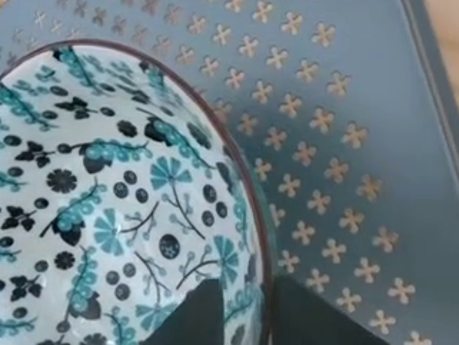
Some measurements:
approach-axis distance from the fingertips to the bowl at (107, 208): 0.069 metres.
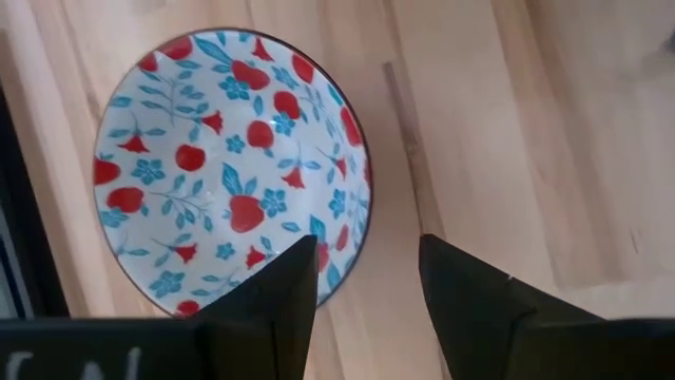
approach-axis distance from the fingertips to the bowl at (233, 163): 0.072 metres.
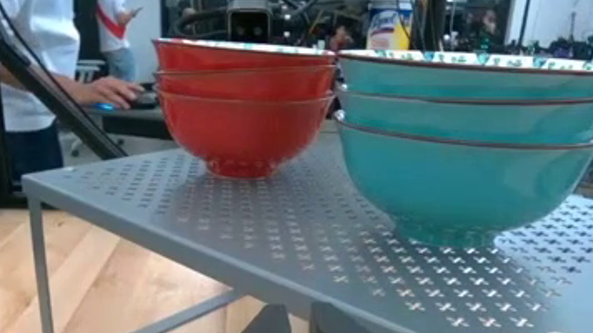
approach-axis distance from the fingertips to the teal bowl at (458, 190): 0.105 metres.
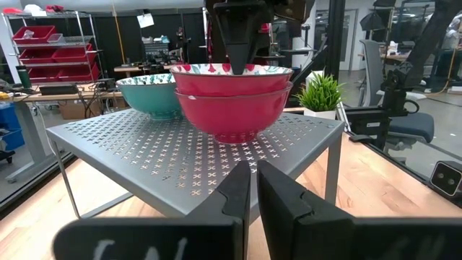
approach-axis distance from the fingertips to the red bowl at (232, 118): 0.088 metres.
